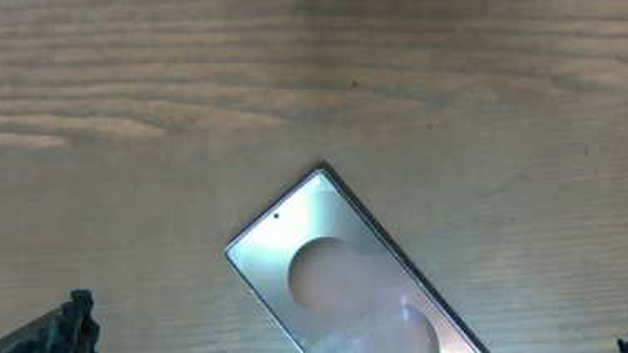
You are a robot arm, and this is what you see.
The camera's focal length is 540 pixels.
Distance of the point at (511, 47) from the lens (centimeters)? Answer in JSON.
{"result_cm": 32.1}
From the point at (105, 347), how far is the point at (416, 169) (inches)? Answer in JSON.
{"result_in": 8.3}
